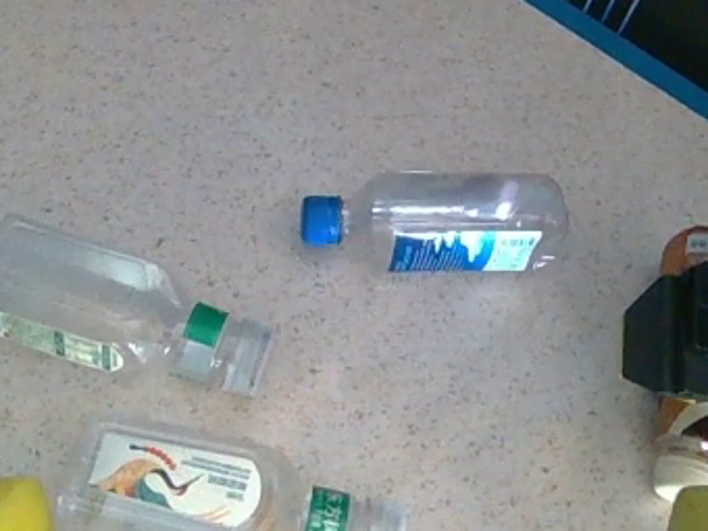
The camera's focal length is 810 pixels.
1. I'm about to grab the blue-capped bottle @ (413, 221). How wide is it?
60 mm
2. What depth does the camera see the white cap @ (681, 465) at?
446 mm
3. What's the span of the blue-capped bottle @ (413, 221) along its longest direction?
162 mm
